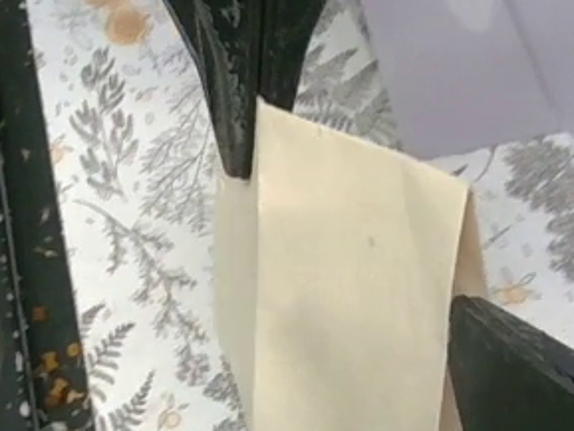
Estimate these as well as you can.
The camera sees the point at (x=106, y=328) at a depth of 45 cm.
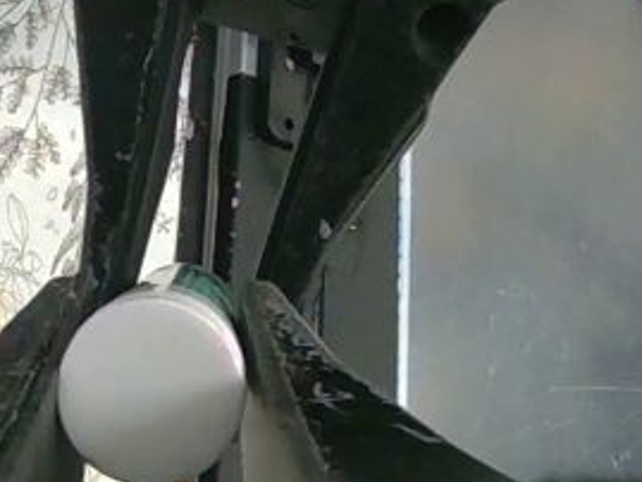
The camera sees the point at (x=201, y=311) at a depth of 11 cm.
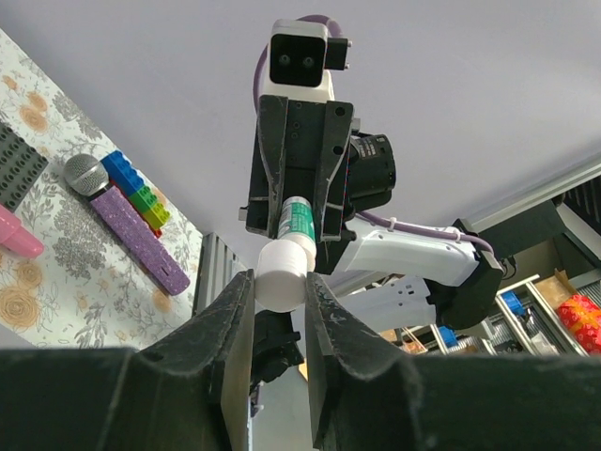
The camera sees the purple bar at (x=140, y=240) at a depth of 56 cm.
